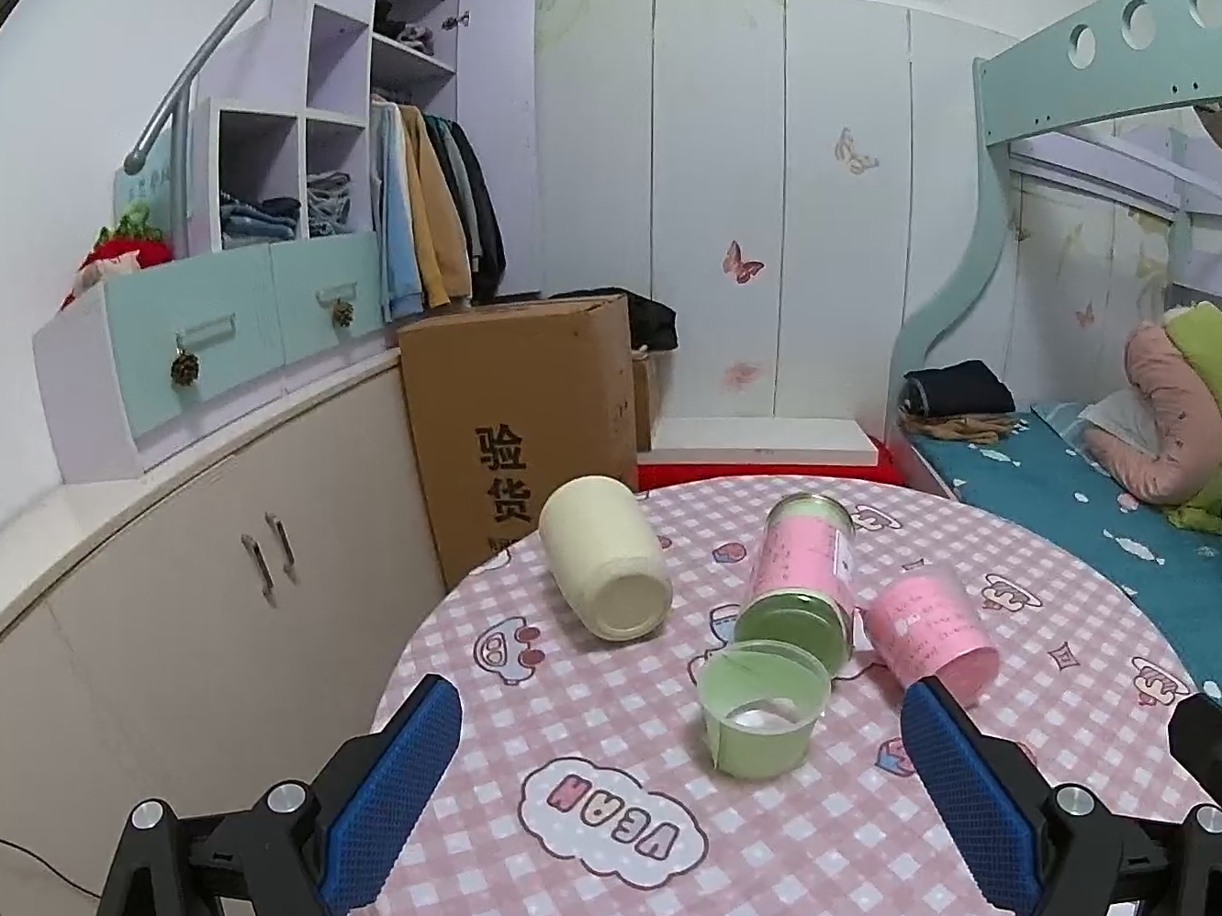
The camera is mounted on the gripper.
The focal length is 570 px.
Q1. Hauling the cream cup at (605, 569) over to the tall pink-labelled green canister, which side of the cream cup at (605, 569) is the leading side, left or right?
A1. right

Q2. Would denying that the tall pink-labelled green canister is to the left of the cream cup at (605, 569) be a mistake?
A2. no

